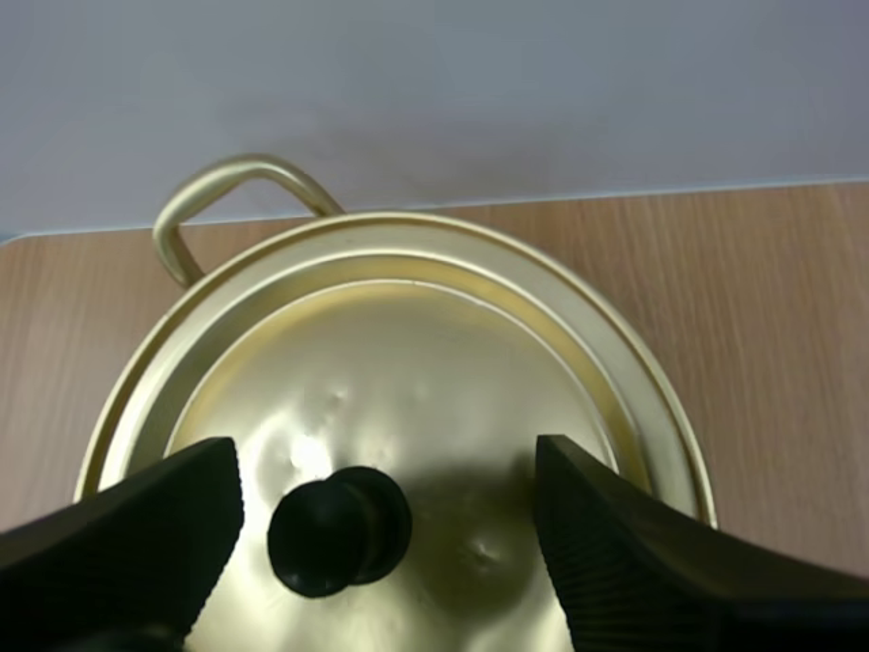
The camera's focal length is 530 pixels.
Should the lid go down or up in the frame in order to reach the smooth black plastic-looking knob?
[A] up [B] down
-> [B]
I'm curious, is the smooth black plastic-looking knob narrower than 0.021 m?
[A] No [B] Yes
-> [A]
